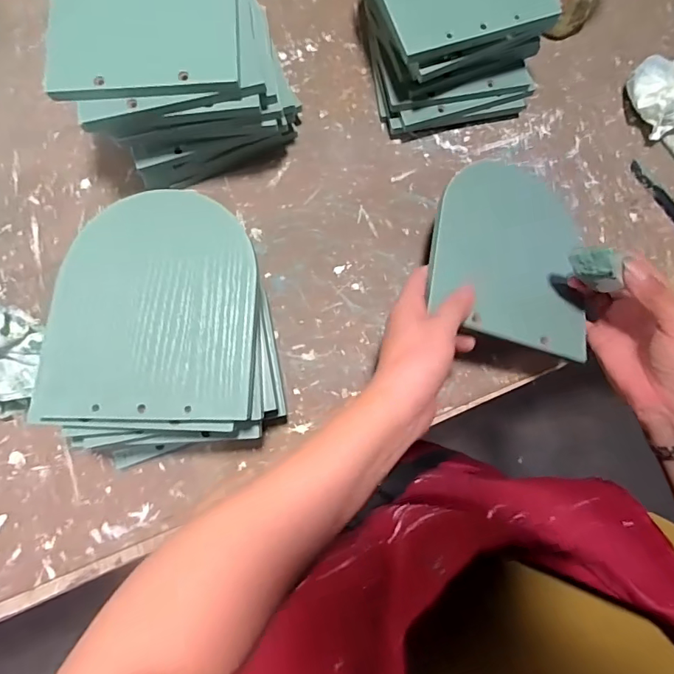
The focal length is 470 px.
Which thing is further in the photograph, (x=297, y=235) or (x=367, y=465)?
(x=297, y=235)

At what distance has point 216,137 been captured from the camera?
0.441 metres

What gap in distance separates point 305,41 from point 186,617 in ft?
1.855

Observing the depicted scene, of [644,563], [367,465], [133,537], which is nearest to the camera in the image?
[644,563]

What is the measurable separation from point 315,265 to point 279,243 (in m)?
0.045

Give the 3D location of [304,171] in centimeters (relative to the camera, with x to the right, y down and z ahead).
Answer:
(-3.4, -18.3, 50.4)

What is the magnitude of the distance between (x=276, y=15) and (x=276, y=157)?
0.187 meters

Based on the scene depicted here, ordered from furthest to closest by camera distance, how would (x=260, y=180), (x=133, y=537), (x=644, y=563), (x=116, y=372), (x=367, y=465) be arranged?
1. (x=260, y=180)
2. (x=133, y=537)
3. (x=116, y=372)
4. (x=367, y=465)
5. (x=644, y=563)

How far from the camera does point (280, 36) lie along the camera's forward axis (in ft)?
1.747

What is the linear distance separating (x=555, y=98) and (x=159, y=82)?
1.408 feet

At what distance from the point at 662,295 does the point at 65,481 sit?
529mm

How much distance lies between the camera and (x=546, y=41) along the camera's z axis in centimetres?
53.2

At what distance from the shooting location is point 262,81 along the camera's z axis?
37.5 centimetres

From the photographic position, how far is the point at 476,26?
38.9 cm

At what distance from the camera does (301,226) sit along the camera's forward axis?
49.5cm

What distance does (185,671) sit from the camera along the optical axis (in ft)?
0.778

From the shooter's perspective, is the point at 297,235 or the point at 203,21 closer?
the point at 203,21

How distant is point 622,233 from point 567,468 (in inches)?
37.61

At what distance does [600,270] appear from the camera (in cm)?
33.5

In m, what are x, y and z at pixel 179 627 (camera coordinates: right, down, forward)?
(-0.075, 0.138, 0.246)

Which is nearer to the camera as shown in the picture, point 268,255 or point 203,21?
point 203,21

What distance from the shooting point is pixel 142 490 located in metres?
0.462

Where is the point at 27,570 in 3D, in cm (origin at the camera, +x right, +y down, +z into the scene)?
(-27.1, 20.3, 45.5)
